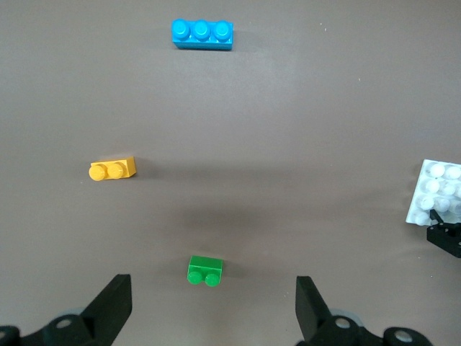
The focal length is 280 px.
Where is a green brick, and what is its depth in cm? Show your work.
Pixel: (205, 269)
Endpoints: (188, 269), (221, 273)
Size in the image = sqrt((221 - 188)**2 + (273 - 269)**2) = 33 px
Actual size ~ 6.3 cm
Depth = focal length * actual size / size in the image = 280 * 6.3 / 33 = 53.5 cm
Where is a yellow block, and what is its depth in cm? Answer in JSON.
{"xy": [119, 169], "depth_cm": 46.5}
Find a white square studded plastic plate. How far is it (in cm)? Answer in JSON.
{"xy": [437, 191], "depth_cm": 52.2}
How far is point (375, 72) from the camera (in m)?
0.486
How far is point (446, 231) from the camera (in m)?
0.481
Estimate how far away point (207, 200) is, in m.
0.533
